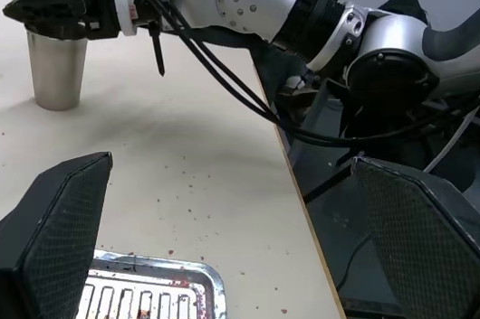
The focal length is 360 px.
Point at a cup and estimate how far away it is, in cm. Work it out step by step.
Pixel: (58, 60)
Edges: (31, 69), (81, 75)
Apparent size = √((81 − 31)² + (75 − 69)²) = 50 px
Actual size ≈ 4.9 cm
Distance from the camera = focal length × actual size / apparent size = 360 × 4.9 / 50 = 35.3 cm
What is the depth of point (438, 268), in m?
0.069
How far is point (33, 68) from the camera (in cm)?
36.0
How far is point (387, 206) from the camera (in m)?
0.085
